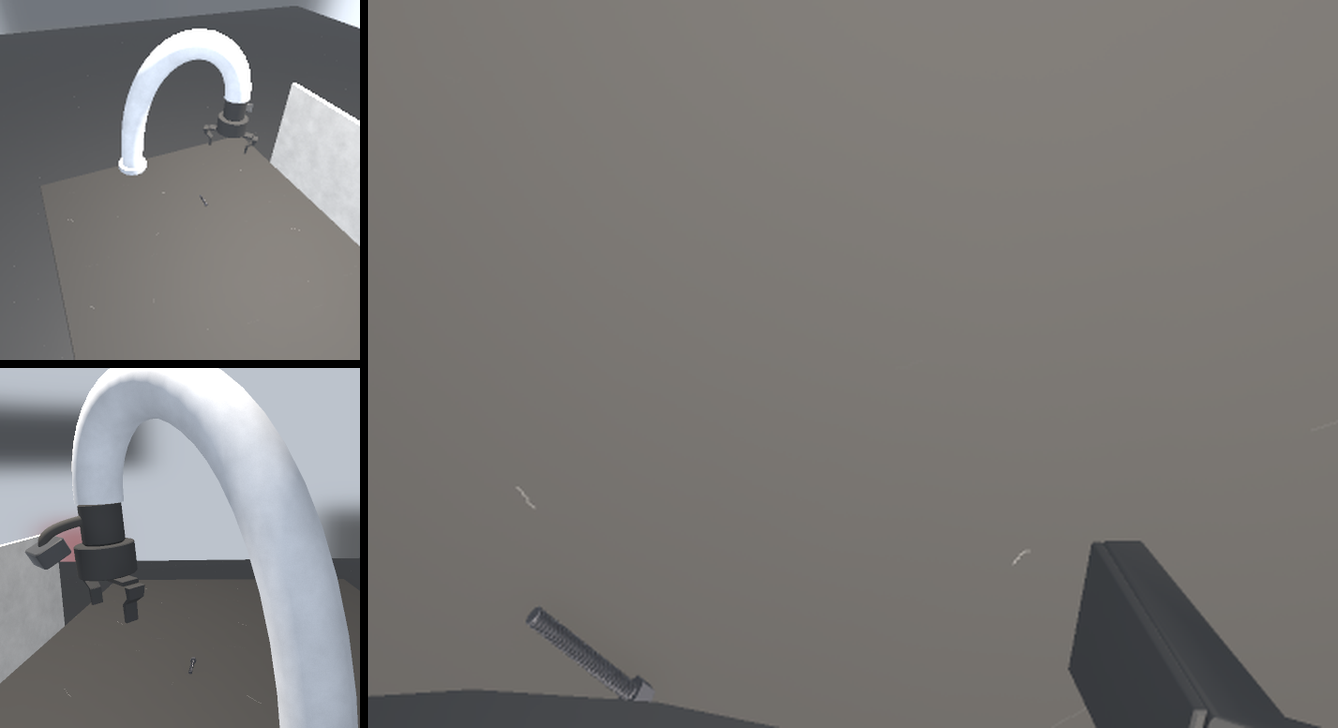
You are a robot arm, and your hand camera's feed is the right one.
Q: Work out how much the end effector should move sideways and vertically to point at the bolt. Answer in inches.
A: 1.1 in left and 4.5 in down, then it's aligned.
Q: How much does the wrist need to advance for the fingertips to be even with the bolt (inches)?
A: 4.8 in more.
